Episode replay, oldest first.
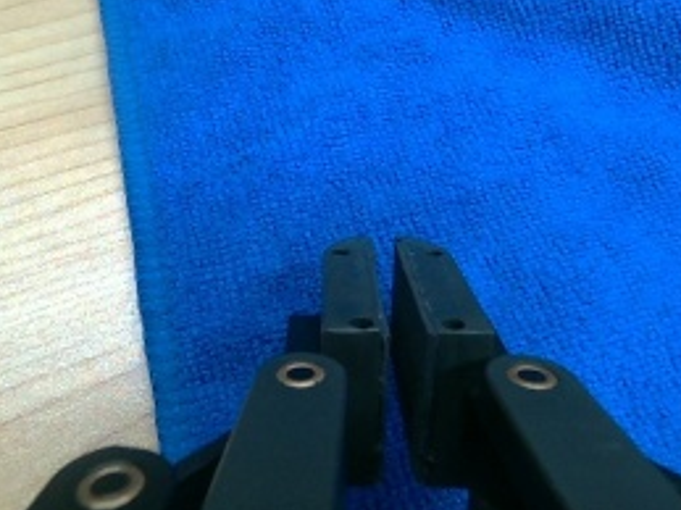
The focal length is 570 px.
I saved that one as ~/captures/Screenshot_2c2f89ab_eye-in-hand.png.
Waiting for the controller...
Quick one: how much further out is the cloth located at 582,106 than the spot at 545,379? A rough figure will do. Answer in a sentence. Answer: It's 8 cm farther away.
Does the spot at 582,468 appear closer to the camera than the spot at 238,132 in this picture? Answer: Yep.
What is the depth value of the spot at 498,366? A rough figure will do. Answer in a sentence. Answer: It's 7 cm away.
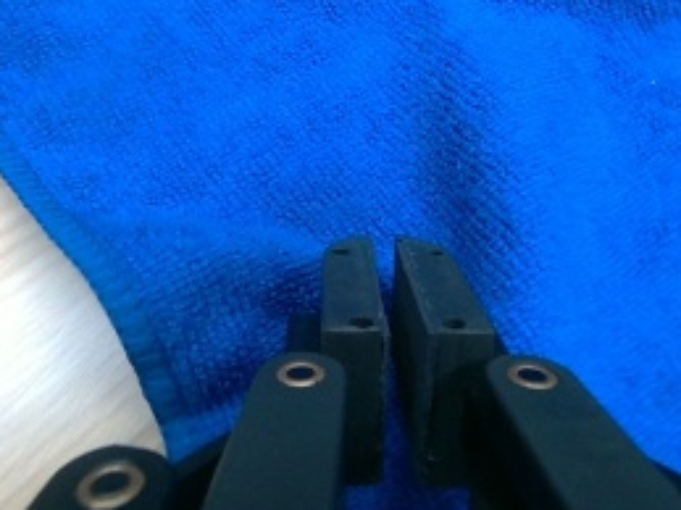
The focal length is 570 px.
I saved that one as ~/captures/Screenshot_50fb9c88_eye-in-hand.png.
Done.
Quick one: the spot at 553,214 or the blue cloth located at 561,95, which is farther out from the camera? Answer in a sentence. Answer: I'd go with the blue cloth located at 561,95.
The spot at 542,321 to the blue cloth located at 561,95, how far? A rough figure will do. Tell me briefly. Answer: Close to 7 cm.
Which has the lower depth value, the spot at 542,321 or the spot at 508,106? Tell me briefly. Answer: Looks like the spot at 542,321.
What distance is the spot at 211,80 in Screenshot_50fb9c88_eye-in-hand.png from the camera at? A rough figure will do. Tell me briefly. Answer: 15 cm from the camera.
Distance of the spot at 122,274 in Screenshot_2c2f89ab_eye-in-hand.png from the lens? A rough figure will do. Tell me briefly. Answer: Around 12 cm.
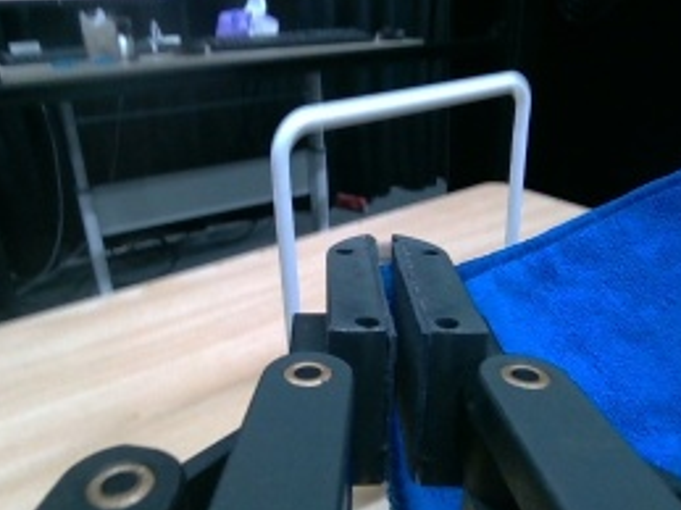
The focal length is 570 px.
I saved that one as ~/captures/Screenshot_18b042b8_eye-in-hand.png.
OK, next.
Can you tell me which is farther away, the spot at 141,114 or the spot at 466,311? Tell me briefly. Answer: The spot at 141,114, I'd say.
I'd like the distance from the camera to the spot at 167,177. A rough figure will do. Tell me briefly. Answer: 171 cm or so.
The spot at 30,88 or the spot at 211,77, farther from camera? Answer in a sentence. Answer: The spot at 211,77 is the more distant one.
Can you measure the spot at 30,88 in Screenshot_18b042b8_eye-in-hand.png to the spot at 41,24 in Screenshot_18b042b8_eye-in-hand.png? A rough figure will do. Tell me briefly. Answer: Around 90 cm, point to point.
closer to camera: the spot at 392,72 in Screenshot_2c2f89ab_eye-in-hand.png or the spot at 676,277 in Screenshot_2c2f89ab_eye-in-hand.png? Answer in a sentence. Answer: I'd say the spot at 676,277 in Screenshot_2c2f89ab_eye-in-hand.png.
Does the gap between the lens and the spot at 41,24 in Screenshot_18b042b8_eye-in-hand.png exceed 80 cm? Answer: Yep.
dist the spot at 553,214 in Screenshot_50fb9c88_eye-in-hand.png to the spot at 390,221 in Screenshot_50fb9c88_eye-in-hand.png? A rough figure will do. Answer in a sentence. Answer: It's about 4 cm.
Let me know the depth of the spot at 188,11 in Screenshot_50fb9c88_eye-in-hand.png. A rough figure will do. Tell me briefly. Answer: Looks like 16 cm.
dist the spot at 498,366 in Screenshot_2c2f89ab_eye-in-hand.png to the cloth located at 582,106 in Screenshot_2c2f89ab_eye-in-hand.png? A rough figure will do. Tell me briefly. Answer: roughly 10 cm
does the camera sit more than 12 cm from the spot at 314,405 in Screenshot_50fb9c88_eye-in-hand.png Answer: Nope.
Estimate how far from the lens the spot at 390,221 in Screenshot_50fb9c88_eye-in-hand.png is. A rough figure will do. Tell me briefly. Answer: Roughly 13 cm.
